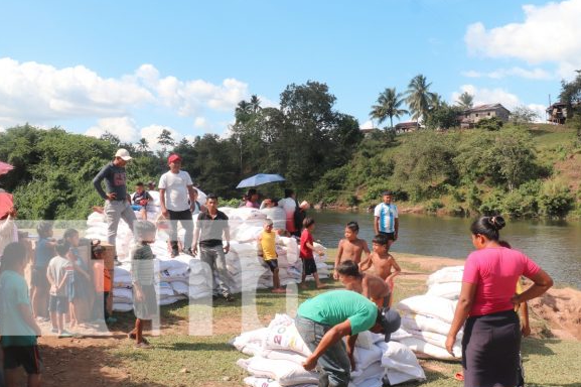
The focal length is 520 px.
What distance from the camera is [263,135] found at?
60.0 meters

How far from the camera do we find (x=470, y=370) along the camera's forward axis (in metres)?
3.33

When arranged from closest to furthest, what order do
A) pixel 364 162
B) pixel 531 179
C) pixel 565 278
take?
pixel 565 278
pixel 531 179
pixel 364 162

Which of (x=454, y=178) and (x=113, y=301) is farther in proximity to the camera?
(x=454, y=178)

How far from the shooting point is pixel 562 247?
21466 mm

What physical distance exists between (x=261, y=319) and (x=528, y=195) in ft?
119

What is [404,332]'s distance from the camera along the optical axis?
213 inches

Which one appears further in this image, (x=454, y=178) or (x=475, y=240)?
(x=454, y=178)

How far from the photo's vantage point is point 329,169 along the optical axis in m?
59.5

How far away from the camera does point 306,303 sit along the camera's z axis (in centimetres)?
412

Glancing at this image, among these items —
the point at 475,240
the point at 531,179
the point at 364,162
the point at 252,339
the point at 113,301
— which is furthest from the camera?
the point at 364,162

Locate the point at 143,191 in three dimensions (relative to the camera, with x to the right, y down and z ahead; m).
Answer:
(-2.99, -0.03, 10.55)

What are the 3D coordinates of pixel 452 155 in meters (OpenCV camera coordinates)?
(15.21, -3.54, 48.12)

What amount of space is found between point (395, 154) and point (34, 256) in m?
50.5

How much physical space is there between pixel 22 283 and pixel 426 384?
11.7 ft

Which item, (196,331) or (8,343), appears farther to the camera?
(196,331)

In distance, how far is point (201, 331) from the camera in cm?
631

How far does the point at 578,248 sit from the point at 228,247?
18558 mm

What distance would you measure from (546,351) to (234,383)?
3.77 meters

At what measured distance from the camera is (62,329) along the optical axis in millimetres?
5986

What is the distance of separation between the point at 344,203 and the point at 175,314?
1843 inches

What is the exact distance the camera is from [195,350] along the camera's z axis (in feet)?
18.3

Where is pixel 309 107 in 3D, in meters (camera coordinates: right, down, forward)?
(2.26, -10.13, 60.71)
